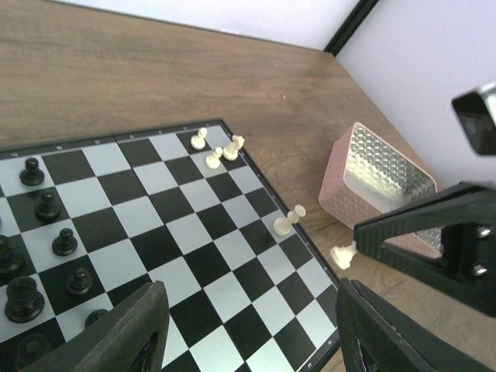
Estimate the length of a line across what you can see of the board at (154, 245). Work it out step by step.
Real size ≈ 26.2 cm
Endpoints: (15, 245), (314, 245)
Apparent size = 314 − 15 = 299 px
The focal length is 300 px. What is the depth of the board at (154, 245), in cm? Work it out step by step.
Depth = focal length × real size ÷ apparent size = 300 × 26.2 ÷ 299 = 26.3 cm
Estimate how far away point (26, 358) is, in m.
0.16
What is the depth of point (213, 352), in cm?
22.1
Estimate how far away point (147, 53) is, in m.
0.42
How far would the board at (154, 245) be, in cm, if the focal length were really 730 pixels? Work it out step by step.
Depth = focal length × real size ÷ apparent size = 730 × 26.2 ÷ 299 = 64.0 cm
